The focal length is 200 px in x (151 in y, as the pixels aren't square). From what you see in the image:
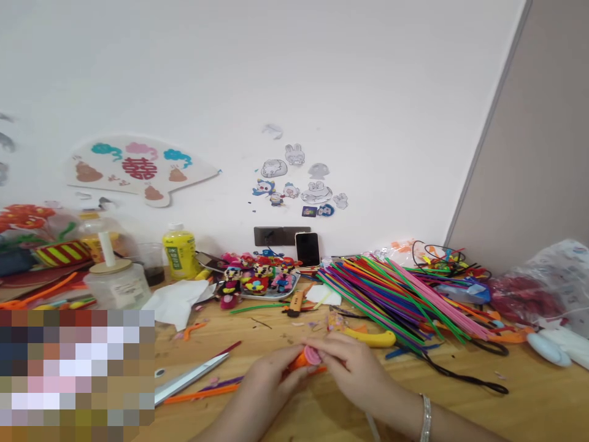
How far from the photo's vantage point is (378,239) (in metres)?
1.39

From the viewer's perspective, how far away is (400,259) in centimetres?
58.5

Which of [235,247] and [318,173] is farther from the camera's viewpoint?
[235,247]

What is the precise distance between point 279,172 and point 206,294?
439 mm

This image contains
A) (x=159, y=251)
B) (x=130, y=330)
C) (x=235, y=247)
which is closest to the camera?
(x=130, y=330)

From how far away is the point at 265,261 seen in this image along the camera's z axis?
18.78 inches

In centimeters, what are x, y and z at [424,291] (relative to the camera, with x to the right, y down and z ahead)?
(30.5, 22.1, 40.6)

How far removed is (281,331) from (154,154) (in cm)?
60.7

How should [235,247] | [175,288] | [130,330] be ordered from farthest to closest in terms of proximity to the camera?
[235,247] > [175,288] > [130,330]

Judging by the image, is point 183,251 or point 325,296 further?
point 183,251

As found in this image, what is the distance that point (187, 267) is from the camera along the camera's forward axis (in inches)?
23.70

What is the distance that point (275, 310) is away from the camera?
0.45m

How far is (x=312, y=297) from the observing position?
18.63 inches

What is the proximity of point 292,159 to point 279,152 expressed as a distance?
4.2 centimetres

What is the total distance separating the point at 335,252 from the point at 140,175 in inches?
42.74

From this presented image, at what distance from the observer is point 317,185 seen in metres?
0.58

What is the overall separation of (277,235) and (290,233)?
0.04m

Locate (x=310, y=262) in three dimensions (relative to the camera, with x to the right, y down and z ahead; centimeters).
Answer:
(6.2, 19.8, 70.8)

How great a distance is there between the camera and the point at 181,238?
0.56 m

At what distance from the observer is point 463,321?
0.31 m

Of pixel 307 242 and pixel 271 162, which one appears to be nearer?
pixel 271 162

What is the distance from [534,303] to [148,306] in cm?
80.5

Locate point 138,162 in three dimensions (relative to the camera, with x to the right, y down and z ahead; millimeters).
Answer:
(-361, -189, 566)
